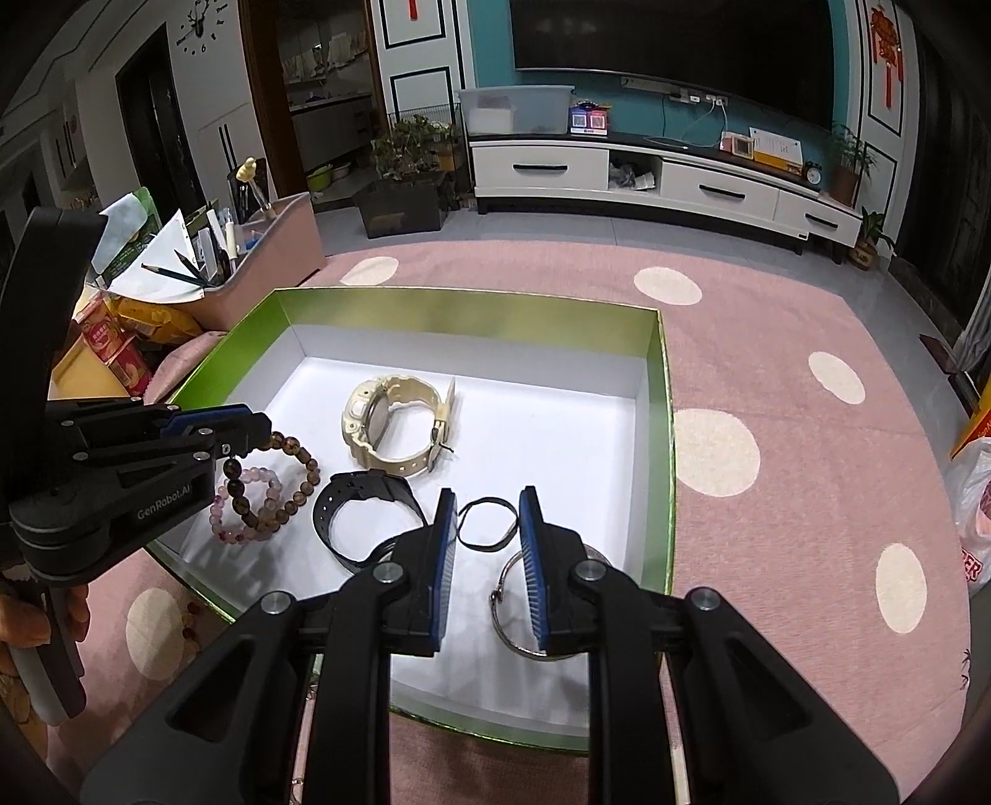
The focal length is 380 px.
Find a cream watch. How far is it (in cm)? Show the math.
Position in the image: (370, 406)
Opposite edges: (341, 422), (450, 429)
Span in the image = √((450 - 341)² + (429 - 422)²) = 109 px
Physical span ≈ 6.3 cm
Depth = focal length · physical span / span in the image = 380 · 6.3 / 109 = 22.0 cm
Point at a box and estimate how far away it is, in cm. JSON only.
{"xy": [562, 406], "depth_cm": 24.6}
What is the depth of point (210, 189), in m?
1.974
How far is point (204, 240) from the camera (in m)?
0.320
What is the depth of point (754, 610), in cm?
14.1
